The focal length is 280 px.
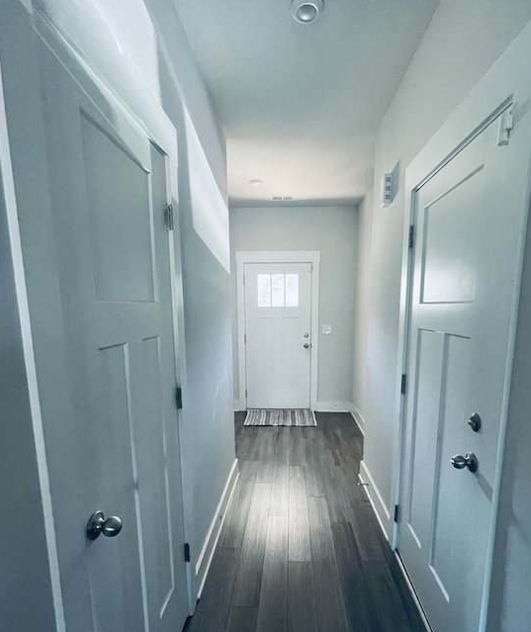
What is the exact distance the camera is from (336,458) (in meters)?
2.54

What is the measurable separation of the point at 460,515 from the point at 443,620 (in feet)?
1.56

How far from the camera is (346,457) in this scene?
2.56 m

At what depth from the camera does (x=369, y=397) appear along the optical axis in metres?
2.15

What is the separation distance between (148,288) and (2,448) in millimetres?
593

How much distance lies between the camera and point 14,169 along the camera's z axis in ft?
1.49

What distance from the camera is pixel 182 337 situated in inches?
46.2

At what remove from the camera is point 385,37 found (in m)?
1.26

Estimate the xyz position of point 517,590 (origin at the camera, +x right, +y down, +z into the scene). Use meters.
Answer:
(0.66, 0.71, 0.70)

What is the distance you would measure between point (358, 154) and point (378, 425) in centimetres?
212

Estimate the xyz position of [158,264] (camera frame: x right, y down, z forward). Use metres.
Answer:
(-0.38, -0.18, 1.01)

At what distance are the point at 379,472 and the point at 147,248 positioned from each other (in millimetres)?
1937

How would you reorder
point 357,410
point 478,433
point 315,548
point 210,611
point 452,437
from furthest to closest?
1. point 357,410
2. point 315,548
3. point 210,611
4. point 452,437
5. point 478,433

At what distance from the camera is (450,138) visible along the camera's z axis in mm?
1024

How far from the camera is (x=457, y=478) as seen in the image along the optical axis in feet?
3.32

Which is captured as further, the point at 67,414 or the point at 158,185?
the point at 158,185

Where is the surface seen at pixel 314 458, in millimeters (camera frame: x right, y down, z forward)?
(462, 1309, 2543)

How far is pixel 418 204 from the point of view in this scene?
1349mm

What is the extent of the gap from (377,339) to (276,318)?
173 cm

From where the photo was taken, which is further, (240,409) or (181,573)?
(240,409)

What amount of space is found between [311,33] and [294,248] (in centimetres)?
231

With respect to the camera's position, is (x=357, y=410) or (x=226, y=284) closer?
(x=226, y=284)

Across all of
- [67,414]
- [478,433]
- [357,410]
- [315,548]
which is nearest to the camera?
[67,414]
